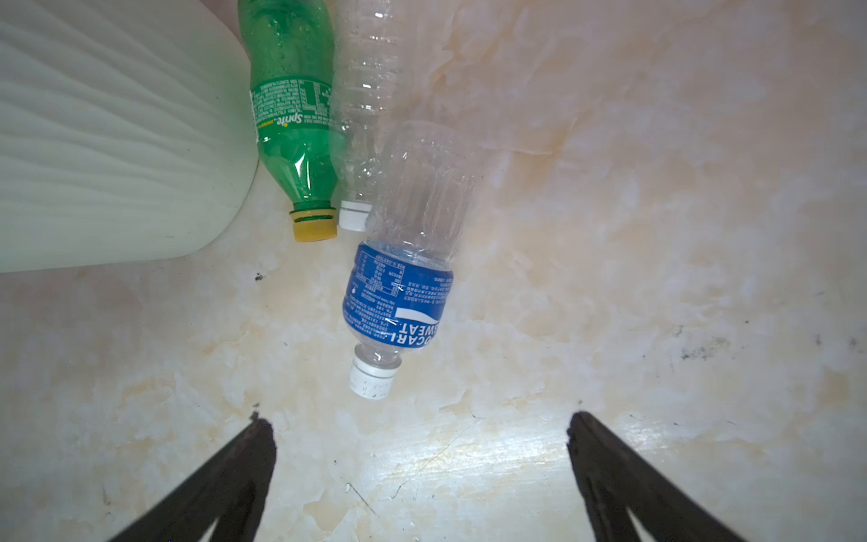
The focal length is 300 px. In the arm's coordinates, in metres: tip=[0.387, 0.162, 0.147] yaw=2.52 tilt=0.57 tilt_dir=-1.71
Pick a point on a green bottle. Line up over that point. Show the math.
Green bottle: at (287, 32)
Going straight down, the gripper lands at: (469, 336)
Error right in the image ≈ -0.108 m
Error up in the image ≈ 0.190 m
Image right, in the arm's axes = (cos(yaw), sin(yaw)) = (cos(2.52), sin(2.52)) = (-0.813, 0.582)
Image up, in the arm's axes = (-sin(yaw), cos(yaw)) = (-0.582, -0.813)
Move = error right · image right + error up · image up = -0.108 · (-0.813, 0.582) + 0.190 · (-0.582, -0.813) = (-0.023, -0.217) m
Target = tip + move = (0.387, 0.162) + (-0.023, -0.217) = (0.364, -0.055) m
Length of the move = √((-0.023)² + (-0.217)²) = 0.218 m
Lined up already (within 0.02 m)? 0.218 ≥ 0.02, so no
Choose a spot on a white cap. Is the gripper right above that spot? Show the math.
White cap: at (371, 379)
Going straight down, the gripper lands at: (469, 336)
Error right in the image ≈ -0.055 m
Error up in the image ≈ -0.019 m
Image right, in the arm's axes = (cos(yaw), sin(yaw)) = (cos(2.52), sin(2.52)) = (-0.813, 0.582)
Image up, in the arm's axes = (-sin(yaw), cos(yaw)) = (-0.582, -0.813)
Move = error right · image right + error up · image up = -0.055 · (-0.813, 0.582) + (-0.019) · (-0.582, -0.813) = (0.056, -0.017) m
Target = tip + move = (0.387, 0.162) + (0.056, -0.017) = (0.443, 0.145) m
Length of the move = √(0.056² + (-0.017)²) = 0.059 m
Lined up (within 0.02 m)? 0.059 ≥ 0.02, so no
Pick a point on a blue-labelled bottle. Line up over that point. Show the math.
Blue-labelled bottle: at (402, 277)
Going straight down, the gripper lands at: (469, 336)
Error right in the image ≈ -0.029 m
Error up in the image ≈ 0.042 m
Image right, in the arm's axes = (cos(yaw), sin(yaw)) = (cos(2.52), sin(2.52)) = (-0.813, 0.582)
Image up, in the arm's axes = (-sin(yaw), cos(yaw)) = (-0.582, -0.813)
Move = error right · image right + error up · image up = -0.029 · (-0.813, 0.582) + 0.042 · (-0.582, -0.813) = (-0.001, -0.051) m
Target = tip + move = (0.387, 0.162) + (-0.001, -0.051) = (0.386, 0.111) m
Length of the move = √((-0.001)² + (-0.051)²) = 0.051 m
Lined up already (within 0.02 m)? 0.051 ≥ 0.02, so no
